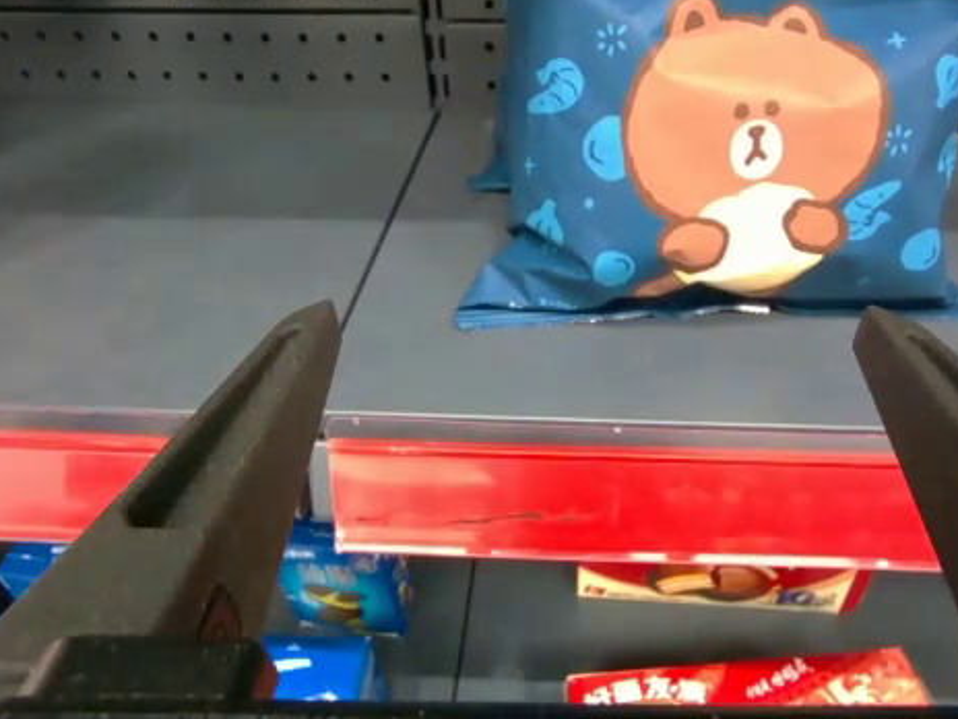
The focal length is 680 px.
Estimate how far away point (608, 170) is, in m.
0.263
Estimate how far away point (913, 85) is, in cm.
23.5
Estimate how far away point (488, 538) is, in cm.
24.3
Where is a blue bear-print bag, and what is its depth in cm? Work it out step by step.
Pixel: (729, 108)
Endpoints: (498, 151), (956, 151)
Size in pixels = 956 - 498 = 458 px
Physical size ≈ 17.8 cm
Depth = focal length × physical size / size in pixels = 680 × 17.8 / 458 = 26.4 cm
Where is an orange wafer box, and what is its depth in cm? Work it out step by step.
Pixel: (868, 678)
Endpoints: (568, 677), (919, 677)
Size in pixels = 919 - 568 = 351 px
Physical size ≈ 25.1 cm
Depth = focal length × physical size / size in pixels = 680 × 25.1 / 351 = 48.6 cm
